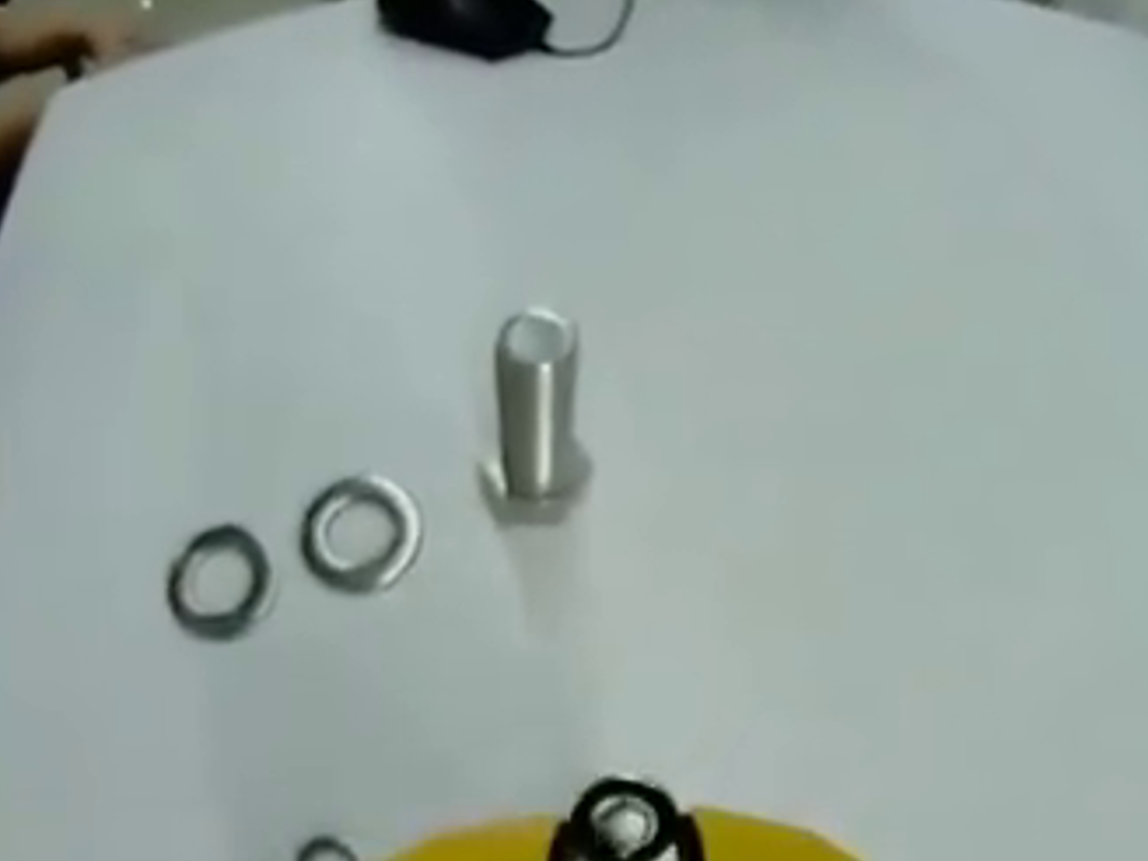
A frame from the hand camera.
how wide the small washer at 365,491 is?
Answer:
The small washer at 365,491 is approximately 1.4 inches in width.
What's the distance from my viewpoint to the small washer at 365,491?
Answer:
As far as I can tell, the small washer at 365,491 is 8.5 inches from the camera.
